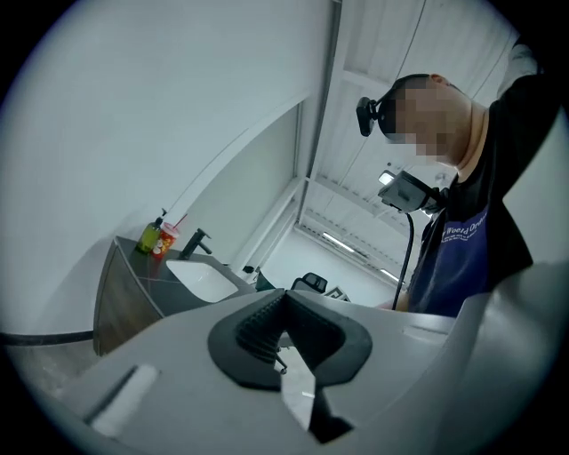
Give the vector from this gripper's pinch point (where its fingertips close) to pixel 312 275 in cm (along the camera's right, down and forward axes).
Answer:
(37.1, 57.7, 152.0)

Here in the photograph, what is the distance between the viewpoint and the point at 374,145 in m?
1.34

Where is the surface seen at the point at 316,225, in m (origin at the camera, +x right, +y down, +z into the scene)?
(1.080, -0.015, 4.156)

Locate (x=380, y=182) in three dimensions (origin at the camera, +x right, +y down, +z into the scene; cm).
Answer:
(151.7, -66.8, 174.9)

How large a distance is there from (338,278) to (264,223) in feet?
10.64

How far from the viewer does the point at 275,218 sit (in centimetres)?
226.8

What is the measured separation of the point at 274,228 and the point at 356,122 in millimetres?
2592

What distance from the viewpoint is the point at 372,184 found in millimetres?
1894

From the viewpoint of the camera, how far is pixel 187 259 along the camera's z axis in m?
0.63

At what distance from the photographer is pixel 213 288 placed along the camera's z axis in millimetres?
611

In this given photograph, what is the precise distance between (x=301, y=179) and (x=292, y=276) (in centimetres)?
293.0

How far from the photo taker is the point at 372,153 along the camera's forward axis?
4.748 feet

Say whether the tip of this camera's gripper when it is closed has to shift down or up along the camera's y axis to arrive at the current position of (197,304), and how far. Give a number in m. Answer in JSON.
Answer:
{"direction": "down", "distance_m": 0.214}

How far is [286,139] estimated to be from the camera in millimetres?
1405

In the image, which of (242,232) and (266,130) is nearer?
(266,130)

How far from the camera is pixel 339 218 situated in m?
3.44

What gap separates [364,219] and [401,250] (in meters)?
1.41

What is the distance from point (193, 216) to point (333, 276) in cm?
423.4

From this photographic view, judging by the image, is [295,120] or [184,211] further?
[295,120]

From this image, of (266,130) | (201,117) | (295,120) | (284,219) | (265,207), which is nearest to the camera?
(201,117)

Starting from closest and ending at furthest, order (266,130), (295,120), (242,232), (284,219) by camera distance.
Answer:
(266,130) < (295,120) < (242,232) < (284,219)

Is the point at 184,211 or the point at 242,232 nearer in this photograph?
the point at 184,211

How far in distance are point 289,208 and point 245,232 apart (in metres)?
1.75

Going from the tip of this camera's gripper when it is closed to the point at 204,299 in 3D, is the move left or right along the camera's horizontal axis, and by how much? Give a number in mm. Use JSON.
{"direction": "left", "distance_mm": 306}

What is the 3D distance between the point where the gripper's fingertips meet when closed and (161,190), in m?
0.65

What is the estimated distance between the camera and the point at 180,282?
40.9 cm

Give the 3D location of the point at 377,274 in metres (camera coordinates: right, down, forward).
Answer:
(3.197, 1.641, 3.837)
